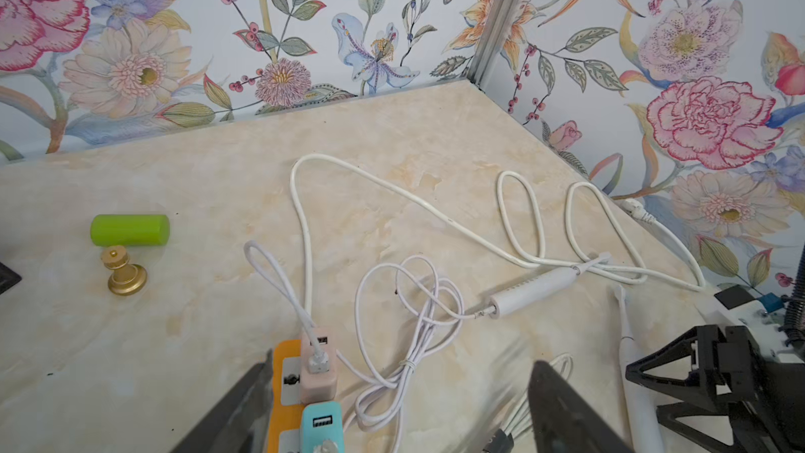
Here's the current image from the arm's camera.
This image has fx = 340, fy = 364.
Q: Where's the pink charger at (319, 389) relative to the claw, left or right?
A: I'm going with left.
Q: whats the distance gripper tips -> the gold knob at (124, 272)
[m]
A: Something like 0.328 meters.
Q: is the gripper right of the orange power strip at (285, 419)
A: Yes
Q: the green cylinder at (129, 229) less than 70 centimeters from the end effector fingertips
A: Yes
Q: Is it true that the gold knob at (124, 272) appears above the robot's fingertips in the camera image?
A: Yes.
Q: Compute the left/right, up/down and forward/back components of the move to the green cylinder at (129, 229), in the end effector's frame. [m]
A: Using the gripper's own axes, the move from the fingertips to the green cylinder at (129, 229) is 0.265 meters to the left, 0.091 meters down and 0.215 meters forward.
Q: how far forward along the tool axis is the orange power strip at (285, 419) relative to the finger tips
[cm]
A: The orange power strip at (285, 419): 9.1 centimeters.
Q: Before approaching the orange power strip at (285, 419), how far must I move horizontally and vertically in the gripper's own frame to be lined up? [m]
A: Go 0.087 meters to the left and 0.168 meters down.
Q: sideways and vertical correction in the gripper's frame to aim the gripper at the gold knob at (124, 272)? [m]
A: The alignment correction needed for the gold knob at (124, 272) in the tool frame is 0.251 meters to the left and 0.111 meters down.
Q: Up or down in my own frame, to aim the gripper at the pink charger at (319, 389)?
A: In the end effector's frame, the vertical direction toward the pink charger at (319, 389) is down.
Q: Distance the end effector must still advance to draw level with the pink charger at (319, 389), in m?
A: 0.090 meters or so.
